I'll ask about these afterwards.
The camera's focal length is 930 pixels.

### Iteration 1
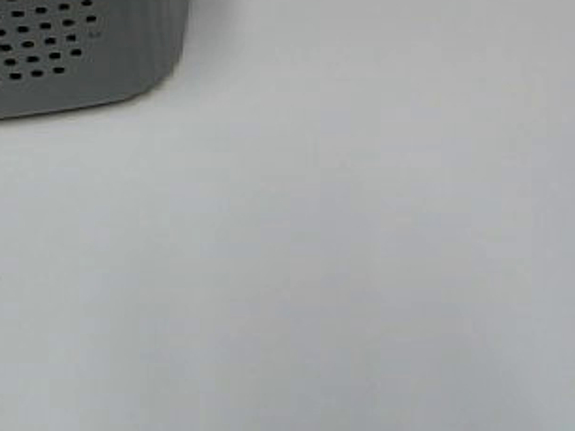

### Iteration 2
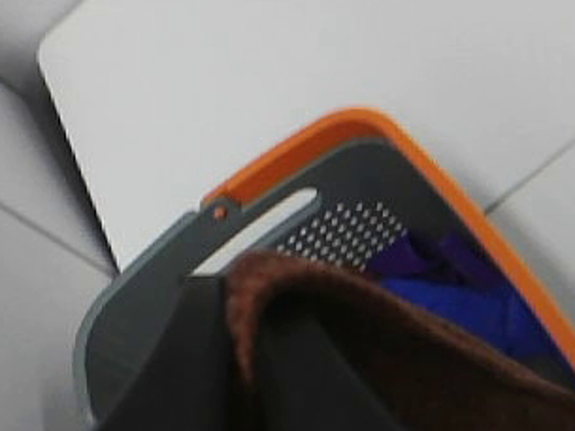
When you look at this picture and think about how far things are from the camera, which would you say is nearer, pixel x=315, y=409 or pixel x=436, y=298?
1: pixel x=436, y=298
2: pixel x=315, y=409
2
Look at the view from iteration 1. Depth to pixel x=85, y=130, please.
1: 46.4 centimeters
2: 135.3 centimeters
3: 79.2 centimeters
1
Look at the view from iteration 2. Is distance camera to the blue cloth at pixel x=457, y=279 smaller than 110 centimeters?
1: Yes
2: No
1
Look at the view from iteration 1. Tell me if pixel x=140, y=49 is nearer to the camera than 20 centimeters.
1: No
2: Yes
1
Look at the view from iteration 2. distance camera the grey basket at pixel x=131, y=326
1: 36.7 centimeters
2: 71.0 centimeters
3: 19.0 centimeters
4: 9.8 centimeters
2
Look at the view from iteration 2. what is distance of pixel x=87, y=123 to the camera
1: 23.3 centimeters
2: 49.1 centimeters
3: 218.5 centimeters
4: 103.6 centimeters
4
